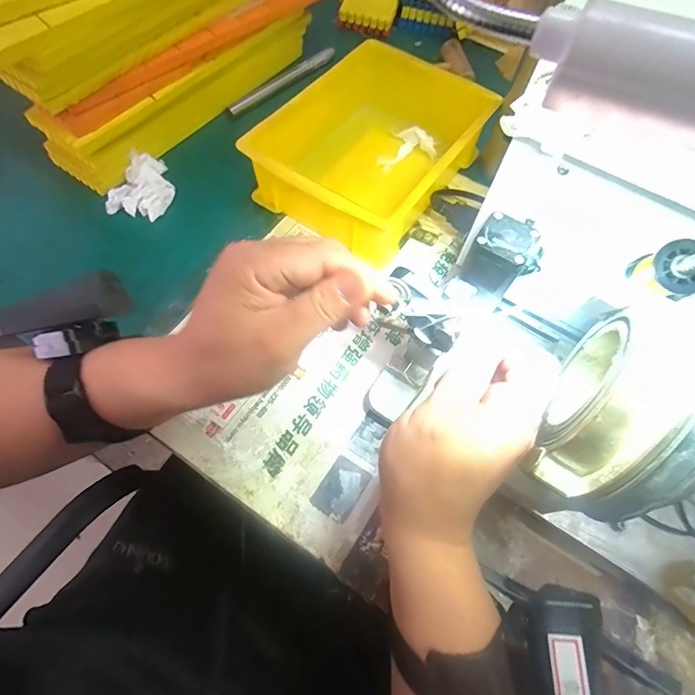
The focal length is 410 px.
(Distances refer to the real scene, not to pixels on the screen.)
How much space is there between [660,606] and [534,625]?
170 millimetres

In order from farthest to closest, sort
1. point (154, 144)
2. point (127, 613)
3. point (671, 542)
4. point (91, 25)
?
point (154, 144) → point (127, 613) → point (91, 25) → point (671, 542)

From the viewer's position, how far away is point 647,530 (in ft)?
1.024

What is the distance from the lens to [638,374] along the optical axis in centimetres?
19.2

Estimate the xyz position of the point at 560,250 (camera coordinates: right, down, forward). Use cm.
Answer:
(16.0, -7.3, 31.2)

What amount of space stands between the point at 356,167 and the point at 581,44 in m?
0.410

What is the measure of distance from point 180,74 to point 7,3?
151 millimetres

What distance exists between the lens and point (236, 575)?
423mm

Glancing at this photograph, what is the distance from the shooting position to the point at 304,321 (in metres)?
0.211

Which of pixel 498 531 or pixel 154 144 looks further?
pixel 154 144

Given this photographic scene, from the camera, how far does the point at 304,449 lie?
0.344 metres

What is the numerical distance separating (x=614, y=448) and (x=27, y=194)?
0.565 m

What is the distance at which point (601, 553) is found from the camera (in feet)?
0.994

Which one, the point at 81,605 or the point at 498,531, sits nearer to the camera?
the point at 498,531

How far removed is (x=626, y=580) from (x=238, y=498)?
0.299 meters

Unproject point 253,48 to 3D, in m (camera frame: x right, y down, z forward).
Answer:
(-0.113, -0.360, 0.500)

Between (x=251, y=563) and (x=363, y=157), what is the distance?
463 millimetres

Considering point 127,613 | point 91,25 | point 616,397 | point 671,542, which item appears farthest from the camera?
point 127,613

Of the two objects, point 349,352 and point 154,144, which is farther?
point 154,144

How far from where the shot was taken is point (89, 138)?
1.329ft

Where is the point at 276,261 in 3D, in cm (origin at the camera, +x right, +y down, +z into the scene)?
(-3.6, -4.3, 20.7)

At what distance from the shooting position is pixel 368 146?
489mm

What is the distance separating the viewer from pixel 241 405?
35.5 centimetres
